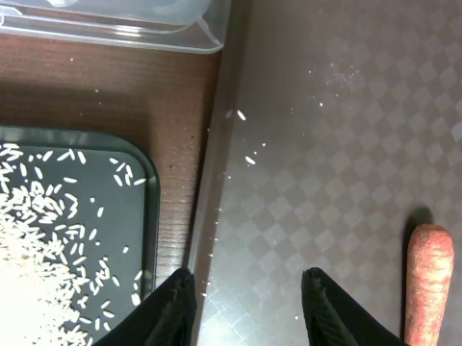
The approach depth from the fingertips to the orange-brown stick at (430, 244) is about 0.093 metres.
To be in line with the orange-brown stick, the fingertips should slide 0.123 metres to the right.
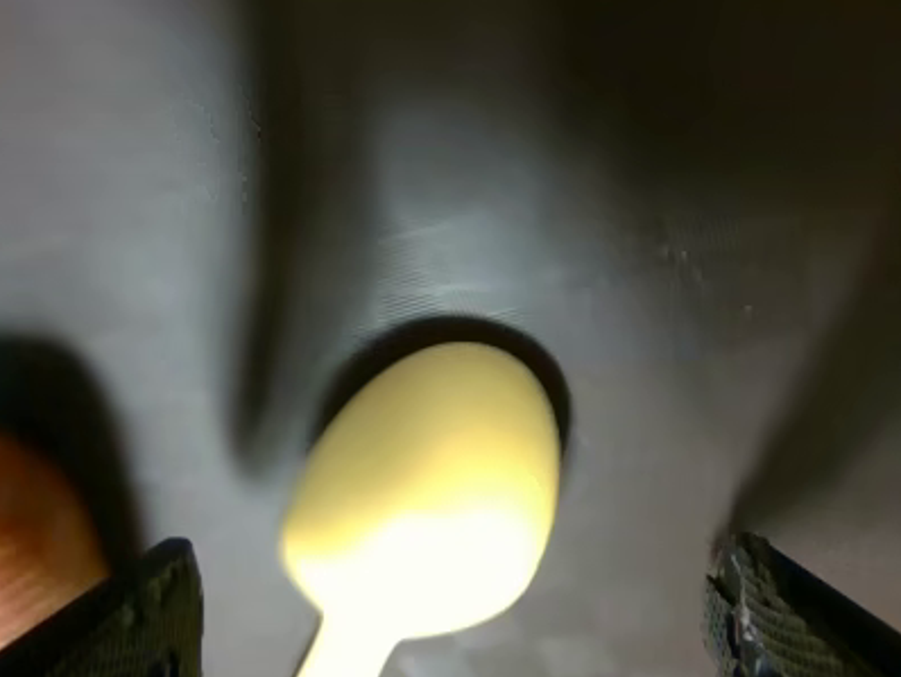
To be in line with the pale yellow spoon, the fingertips should slide 0.002 metres to the left.
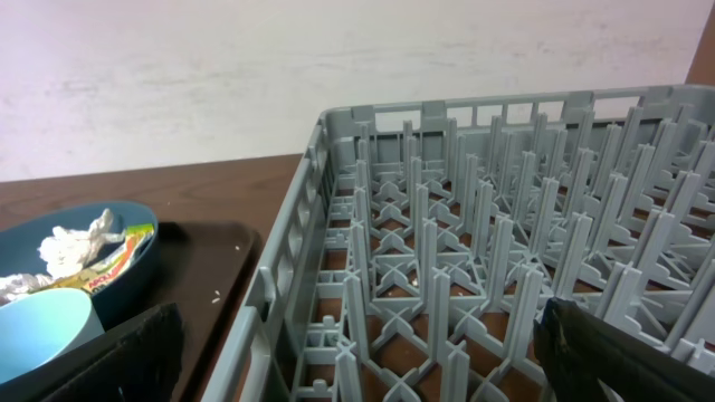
To be in line with the blue cup, the fingertips should slide 0.203 metres to the left.
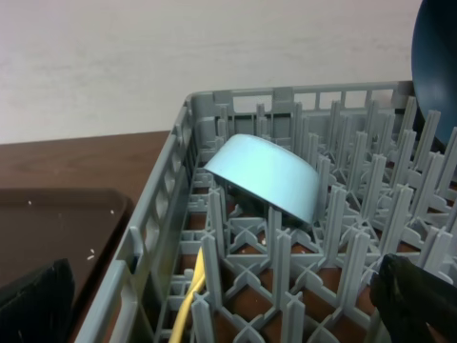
To be in line with the light blue bowl at (252, 162), the fingertips should slide 0.028 metres to the right.
